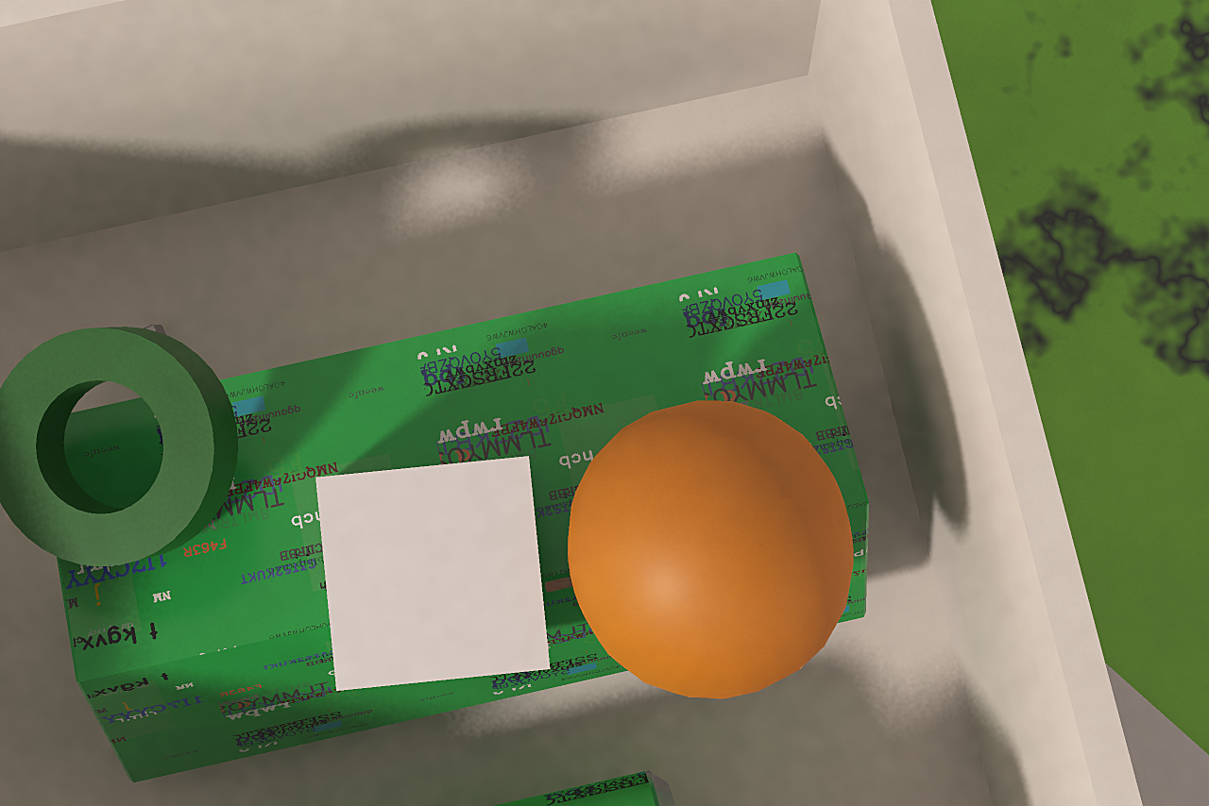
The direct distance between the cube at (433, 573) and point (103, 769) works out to 160 mm.
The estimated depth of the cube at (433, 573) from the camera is 770 mm.
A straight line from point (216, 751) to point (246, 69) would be 177 mm long.
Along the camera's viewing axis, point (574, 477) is 818 mm out.
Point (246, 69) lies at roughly 820 mm from the camera.
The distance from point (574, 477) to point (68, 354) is 126 mm.
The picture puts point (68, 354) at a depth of 796 mm.
